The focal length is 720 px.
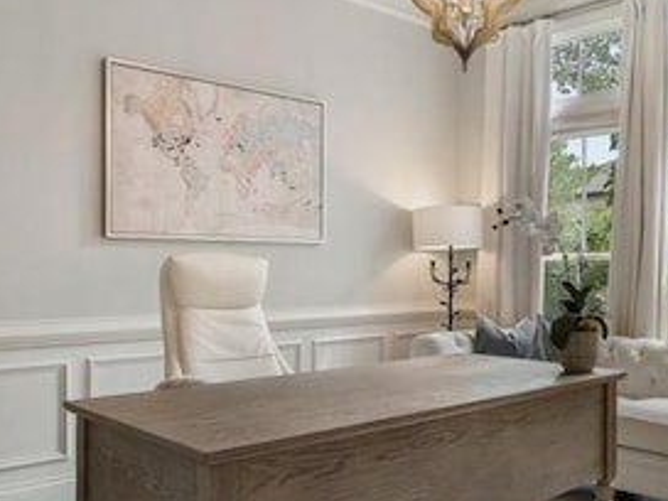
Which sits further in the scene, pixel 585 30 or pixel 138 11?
pixel 585 30

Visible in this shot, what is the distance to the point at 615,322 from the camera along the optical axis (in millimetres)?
3948

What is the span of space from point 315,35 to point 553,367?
2.62 m

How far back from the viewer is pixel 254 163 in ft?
13.4

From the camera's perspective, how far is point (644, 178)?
3.86 metres

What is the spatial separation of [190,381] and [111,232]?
1.31 meters

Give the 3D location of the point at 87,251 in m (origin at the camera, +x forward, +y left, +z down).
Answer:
(3.59, 1.11, 0.01)

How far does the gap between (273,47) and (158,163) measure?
99 cm

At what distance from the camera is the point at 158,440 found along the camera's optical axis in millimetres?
1621

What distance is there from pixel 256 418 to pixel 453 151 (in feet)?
11.9

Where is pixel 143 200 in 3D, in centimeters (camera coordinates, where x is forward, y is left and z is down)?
(370, 89, -24)

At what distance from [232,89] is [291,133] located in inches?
16.4

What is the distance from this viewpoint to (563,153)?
4568 mm

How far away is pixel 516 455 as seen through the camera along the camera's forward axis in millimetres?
2149

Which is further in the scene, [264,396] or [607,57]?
[607,57]

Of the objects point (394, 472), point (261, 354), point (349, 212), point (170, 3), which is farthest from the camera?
point (349, 212)

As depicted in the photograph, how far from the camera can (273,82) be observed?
418 centimetres

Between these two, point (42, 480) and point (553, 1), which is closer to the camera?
point (42, 480)

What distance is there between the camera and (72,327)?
11.5 ft

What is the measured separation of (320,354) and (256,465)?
278cm

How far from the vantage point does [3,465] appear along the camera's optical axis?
3323mm

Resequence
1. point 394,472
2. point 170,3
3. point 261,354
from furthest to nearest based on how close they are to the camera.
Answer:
point 170,3 > point 261,354 > point 394,472

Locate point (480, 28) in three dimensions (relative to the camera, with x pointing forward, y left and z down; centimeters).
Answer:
(244, -51, -77)
